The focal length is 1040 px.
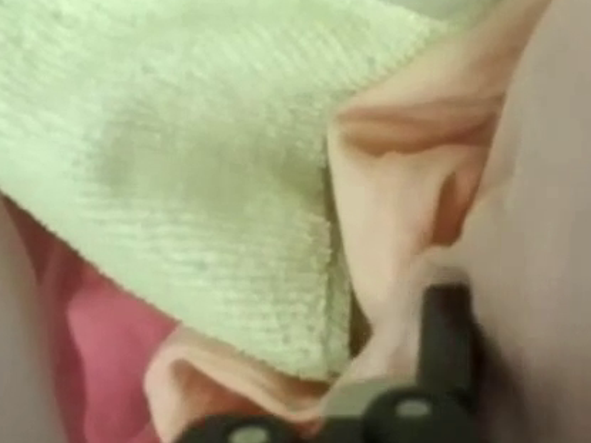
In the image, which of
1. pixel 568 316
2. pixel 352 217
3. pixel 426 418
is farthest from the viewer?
pixel 352 217

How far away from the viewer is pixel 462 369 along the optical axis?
0.133 meters

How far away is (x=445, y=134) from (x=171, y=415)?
0.077 metres

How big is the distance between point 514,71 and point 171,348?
0.085m

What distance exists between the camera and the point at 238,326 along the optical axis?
19.8cm

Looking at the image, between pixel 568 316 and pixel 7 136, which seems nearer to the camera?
pixel 568 316

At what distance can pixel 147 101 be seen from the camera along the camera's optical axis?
0.195 metres

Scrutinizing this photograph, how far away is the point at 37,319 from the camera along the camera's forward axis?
26.3 cm

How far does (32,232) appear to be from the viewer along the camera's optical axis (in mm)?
263

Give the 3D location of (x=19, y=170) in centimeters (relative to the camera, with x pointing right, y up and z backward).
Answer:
(-4.9, 0.9, -19.8)

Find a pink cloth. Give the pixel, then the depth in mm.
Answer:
[108, 363], 246 mm

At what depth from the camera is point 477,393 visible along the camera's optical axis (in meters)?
0.149

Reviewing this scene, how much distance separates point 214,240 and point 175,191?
0.037ft

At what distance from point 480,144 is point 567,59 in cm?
3.3

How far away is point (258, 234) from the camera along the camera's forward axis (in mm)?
198

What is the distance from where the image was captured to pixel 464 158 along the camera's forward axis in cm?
17.9

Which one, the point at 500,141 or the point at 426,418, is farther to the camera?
the point at 500,141

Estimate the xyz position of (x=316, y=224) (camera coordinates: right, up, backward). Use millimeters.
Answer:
(4, -1, -200)
